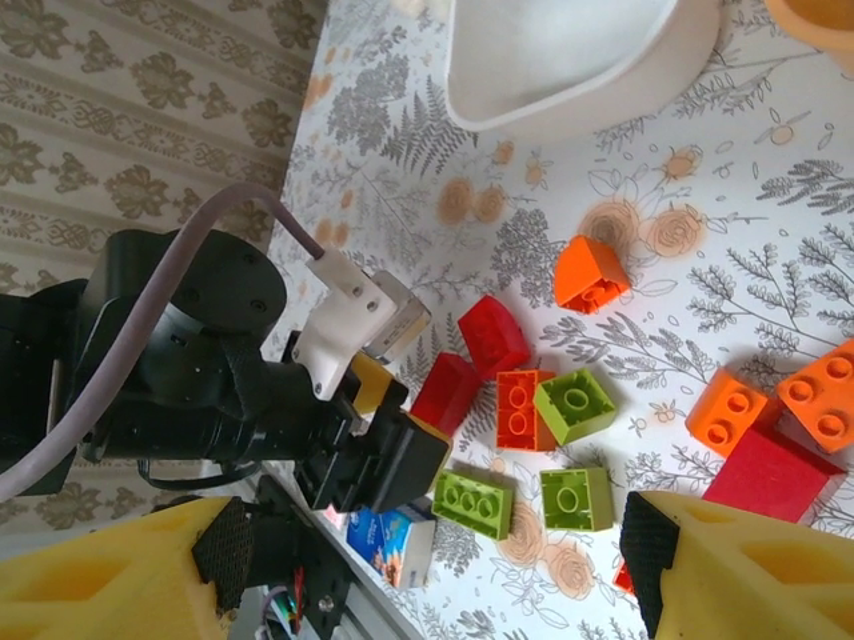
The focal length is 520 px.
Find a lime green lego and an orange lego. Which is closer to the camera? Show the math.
Lime green lego: at (478, 506), depth ≈ 34.1 cm
Orange lego: at (591, 279), depth ≈ 28.0 cm
Depths: 28.0 < 34.1
Closer: orange lego
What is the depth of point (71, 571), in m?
0.068
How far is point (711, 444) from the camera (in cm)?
22.2
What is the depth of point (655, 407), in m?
0.275
